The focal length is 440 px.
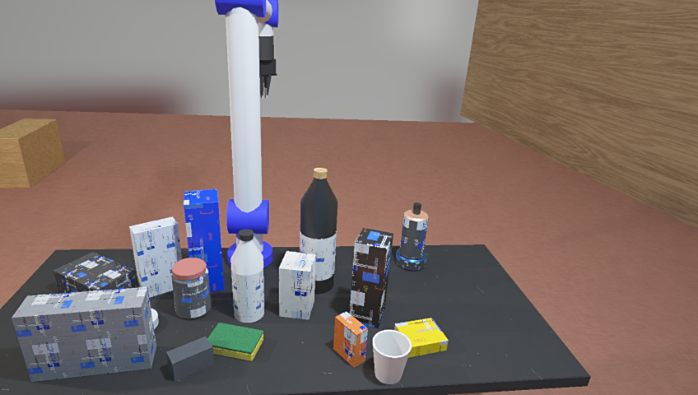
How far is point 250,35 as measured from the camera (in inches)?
37.70

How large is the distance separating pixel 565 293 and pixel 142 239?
81.07 inches

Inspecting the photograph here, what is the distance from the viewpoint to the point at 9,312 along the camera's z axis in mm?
960

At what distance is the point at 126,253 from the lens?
3.951ft

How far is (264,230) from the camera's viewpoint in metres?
1.127

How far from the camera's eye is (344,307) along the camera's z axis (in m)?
1.044

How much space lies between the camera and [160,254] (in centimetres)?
101.1

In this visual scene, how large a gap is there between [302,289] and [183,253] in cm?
44.2

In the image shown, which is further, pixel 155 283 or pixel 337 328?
pixel 155 283

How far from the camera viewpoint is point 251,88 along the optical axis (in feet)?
3.281

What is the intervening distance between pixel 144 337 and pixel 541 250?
2398mm

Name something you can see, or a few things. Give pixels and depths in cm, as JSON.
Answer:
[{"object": "bottle", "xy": [319, 229], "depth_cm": 101.2}, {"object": "box", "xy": [350, 339], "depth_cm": 85.8}]

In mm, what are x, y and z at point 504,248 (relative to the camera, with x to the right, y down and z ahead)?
(938, 306, 2648)

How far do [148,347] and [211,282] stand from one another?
250mm

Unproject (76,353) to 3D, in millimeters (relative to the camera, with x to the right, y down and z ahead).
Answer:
(-492, 281, 790)

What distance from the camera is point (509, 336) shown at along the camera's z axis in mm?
984

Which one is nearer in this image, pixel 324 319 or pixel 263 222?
pixel 324 319

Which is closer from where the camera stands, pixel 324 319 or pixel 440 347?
pixel 440 347
